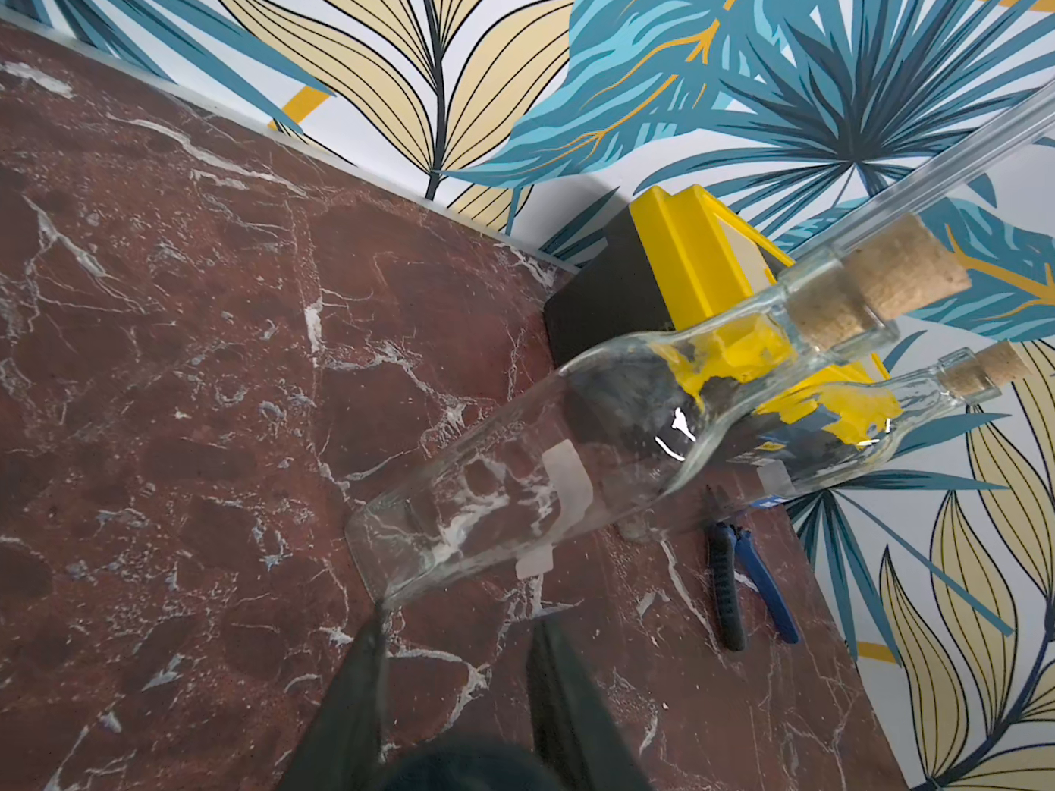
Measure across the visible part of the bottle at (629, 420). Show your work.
Physical span ≈ 27.8 cm
Endpoints: (366, 583), (931, 236)
Span in pixels = √((931 − 366)² + (583 − 236)²) = 663 px
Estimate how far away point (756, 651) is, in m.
0.482
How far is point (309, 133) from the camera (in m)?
0.457
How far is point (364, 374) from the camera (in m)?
0.356
